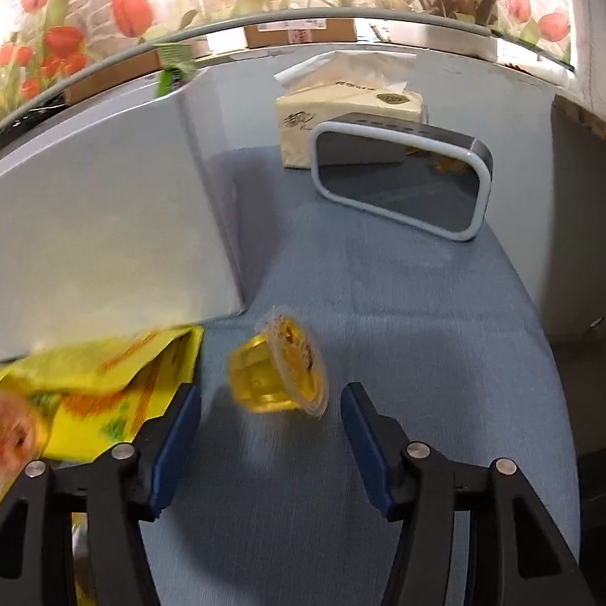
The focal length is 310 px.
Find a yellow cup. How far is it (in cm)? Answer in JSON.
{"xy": [277, 370], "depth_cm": 10.9}
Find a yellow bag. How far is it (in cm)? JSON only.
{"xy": [99, 416], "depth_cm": 12.2}
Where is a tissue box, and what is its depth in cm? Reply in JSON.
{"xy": [299, 111], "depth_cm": 24.0}
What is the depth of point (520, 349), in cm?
13.0
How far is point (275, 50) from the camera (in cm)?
32.4
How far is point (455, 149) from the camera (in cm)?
14.7
